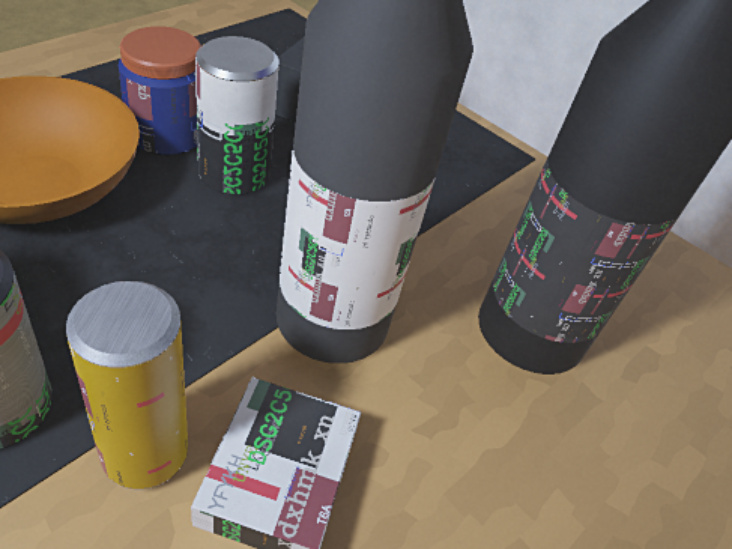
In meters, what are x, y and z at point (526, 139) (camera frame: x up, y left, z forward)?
(0.187, -0.223, 0.915)

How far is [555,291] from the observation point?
0.444 m

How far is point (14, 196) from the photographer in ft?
1.743

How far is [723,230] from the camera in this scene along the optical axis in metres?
0.788

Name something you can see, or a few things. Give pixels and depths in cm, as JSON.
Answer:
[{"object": "can", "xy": [131, 379], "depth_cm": 30.4}, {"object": "bowl", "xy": [20, 148], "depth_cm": 57.1}]

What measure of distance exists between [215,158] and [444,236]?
0.213 meters

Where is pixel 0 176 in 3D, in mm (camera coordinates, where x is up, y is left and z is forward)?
(84, 312, 544)

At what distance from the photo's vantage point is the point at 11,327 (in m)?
0.337

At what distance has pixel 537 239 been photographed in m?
0.437

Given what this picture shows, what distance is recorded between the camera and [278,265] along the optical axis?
533 millimetres

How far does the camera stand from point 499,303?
491mm

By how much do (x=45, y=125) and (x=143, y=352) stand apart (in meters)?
0.382

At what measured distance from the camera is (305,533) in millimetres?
363
